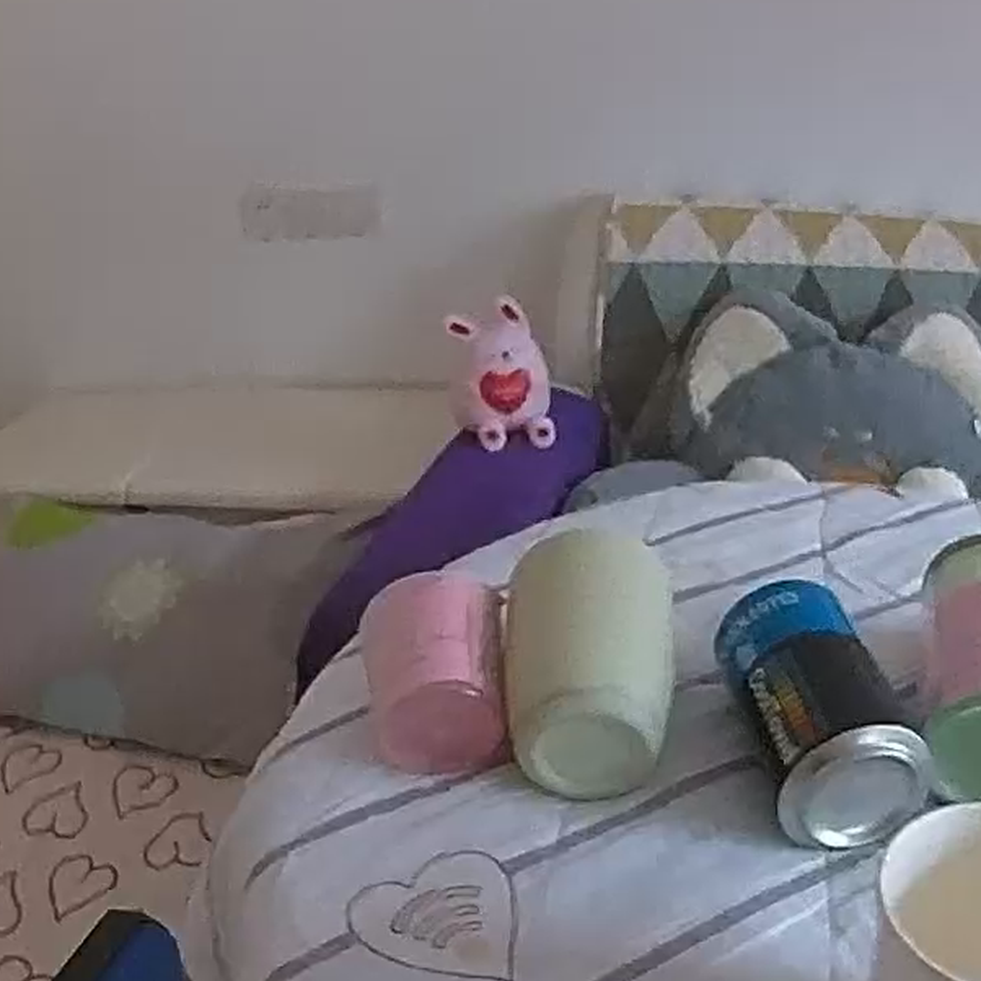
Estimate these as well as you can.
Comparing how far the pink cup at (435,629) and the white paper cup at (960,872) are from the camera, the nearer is the white paper cup.
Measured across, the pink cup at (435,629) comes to six centimetres.
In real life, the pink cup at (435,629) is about nine centimetres long.
